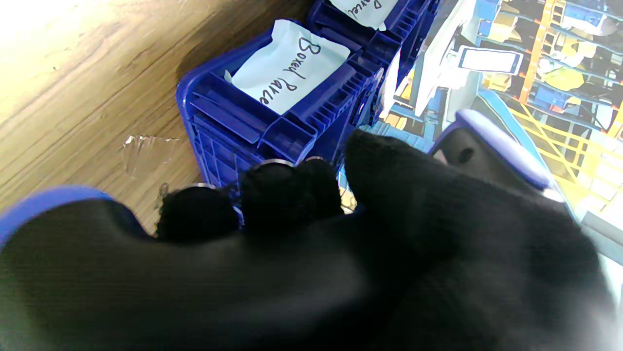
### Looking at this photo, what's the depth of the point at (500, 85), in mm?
Looks like 655 millimetres.

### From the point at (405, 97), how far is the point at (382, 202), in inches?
About 25.6 inches.

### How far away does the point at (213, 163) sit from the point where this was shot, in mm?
It's about 291 millimetres away.

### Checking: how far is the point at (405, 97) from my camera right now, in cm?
That's 66.7 centimetres.

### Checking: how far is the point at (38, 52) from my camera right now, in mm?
The depth is 156 millimetres.

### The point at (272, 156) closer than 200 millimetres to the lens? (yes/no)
no

